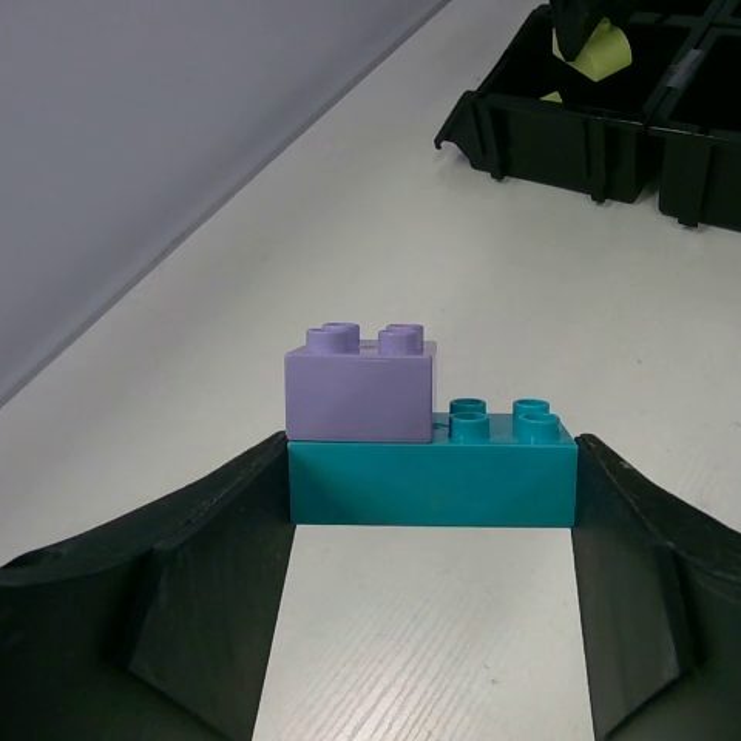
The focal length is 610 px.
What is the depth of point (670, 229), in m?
0.434
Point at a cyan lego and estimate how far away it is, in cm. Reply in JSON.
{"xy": [493, 470], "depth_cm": 12.9}
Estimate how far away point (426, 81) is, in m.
0.606
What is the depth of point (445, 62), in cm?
61.6
